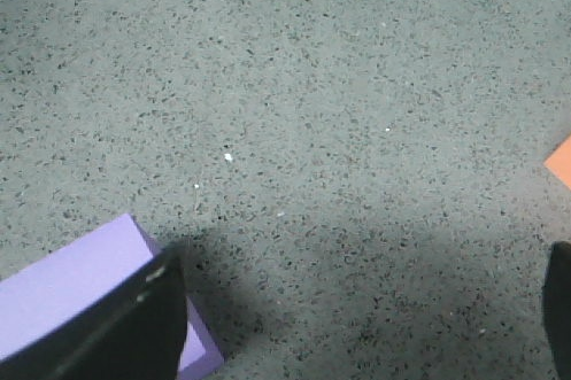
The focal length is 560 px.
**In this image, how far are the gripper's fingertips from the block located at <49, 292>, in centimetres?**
~13.7 centimeters

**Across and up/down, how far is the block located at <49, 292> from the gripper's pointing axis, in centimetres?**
11.1 centimeters to the left, then 4.7 centimeters down

